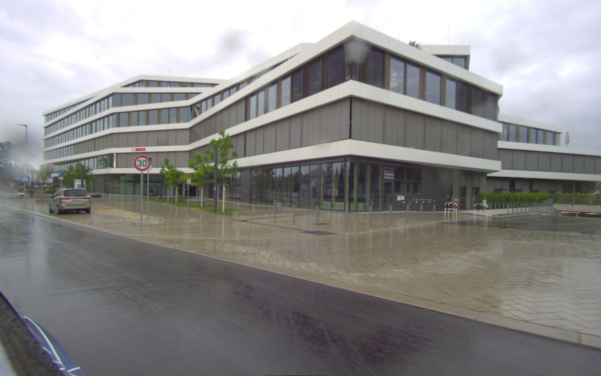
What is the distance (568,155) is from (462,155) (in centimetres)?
3474

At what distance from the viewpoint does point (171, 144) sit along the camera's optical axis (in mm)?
61835

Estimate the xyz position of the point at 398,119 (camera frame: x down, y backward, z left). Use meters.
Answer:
(-5.44, -26.10, -8.59)

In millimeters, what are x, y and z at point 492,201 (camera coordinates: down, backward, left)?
(1517, -33279, -20998)

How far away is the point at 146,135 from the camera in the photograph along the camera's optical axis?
210ft

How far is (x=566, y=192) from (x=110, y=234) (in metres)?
68.2

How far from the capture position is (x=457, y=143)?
3121 centimetres

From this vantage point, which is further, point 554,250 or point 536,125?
point 536,125

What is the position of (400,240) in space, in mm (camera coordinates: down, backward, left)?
(1616, -9726, -3265)

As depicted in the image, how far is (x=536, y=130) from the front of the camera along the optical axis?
5343 centimetres

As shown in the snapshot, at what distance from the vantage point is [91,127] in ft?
253

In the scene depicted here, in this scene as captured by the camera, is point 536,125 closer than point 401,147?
No

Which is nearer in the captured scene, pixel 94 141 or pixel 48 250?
pixel 48 250

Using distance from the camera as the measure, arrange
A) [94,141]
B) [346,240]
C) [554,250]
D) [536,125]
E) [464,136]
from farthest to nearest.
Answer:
[94,141], [536,125], [464,136], [346,240], [554,250]

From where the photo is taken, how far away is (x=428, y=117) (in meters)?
28.6

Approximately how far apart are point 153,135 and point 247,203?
34.7 metres

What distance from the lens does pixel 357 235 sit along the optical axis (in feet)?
35.8

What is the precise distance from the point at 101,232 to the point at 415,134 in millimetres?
24688

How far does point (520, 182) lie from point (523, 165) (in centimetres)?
283

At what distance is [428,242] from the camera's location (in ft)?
30.8

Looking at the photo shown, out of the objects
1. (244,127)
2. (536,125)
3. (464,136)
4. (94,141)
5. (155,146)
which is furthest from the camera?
(94,141)

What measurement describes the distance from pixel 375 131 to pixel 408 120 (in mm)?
4315

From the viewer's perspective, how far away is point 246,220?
17560mm
